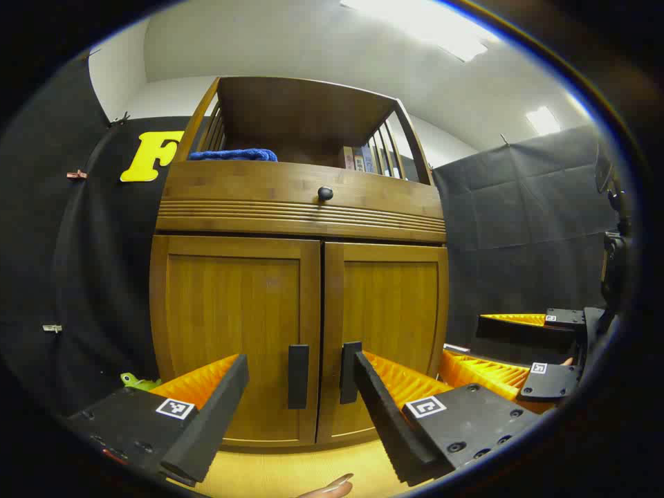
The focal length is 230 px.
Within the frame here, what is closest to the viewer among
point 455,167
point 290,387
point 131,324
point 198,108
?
point 290,387

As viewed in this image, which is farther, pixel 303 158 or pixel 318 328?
pixel 303 158

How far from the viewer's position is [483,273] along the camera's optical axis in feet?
3.143

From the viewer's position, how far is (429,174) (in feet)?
1.568

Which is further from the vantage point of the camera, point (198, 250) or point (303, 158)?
point (303, 158)

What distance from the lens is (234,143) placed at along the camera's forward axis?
718mm

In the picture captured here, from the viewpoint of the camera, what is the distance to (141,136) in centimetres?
60.3

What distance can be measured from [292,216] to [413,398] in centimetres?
32.0

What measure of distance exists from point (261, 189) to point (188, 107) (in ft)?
3.982

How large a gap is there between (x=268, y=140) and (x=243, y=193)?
58.8 cm

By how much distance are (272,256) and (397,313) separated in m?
0.252

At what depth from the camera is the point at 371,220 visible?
0.386 metres

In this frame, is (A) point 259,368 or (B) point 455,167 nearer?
(A) point 259,368

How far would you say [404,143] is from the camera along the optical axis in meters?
1.320

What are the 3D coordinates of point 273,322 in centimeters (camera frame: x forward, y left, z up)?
(31.6, 8.8, -13.0)

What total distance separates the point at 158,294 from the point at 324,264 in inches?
10.84

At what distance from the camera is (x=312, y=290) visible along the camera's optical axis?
34.0cm

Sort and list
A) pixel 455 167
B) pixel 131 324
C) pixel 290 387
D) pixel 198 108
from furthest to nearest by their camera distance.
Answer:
pixel 455 167
pixel 131 324
pixel 198 108
pixel 290 387

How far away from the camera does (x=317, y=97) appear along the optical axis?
0.557 metres

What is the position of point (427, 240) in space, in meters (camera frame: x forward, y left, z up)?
(0.411, -0.190, 0.020)

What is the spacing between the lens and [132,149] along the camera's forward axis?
0.575 m

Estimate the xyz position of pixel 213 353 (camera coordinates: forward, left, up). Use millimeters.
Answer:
(276, 181, -189)

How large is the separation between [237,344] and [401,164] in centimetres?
65.7
